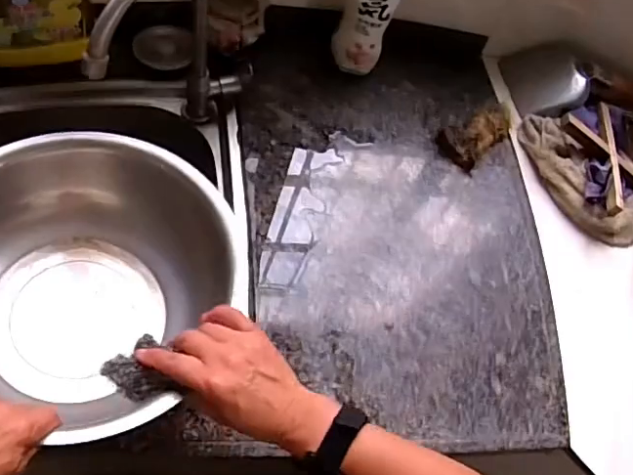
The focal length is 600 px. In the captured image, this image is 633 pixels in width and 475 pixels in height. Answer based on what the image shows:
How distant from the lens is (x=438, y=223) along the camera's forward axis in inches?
28.56

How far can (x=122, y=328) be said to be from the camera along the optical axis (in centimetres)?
57.6

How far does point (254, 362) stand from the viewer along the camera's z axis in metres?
0.450

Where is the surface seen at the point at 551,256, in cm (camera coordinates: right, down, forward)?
(31.2, 0.9, 75.1)

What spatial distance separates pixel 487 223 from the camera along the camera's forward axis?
0.748m

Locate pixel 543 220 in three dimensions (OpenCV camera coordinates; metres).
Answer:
(0.309, -0.036, 0.773)

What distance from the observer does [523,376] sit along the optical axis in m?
0.671

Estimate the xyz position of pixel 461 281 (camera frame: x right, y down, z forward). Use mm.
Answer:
(173, 44, 699)

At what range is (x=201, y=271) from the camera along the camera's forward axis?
572 mm

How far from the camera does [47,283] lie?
59.0 cm

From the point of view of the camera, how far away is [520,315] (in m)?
0.705

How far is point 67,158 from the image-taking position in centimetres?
52.3
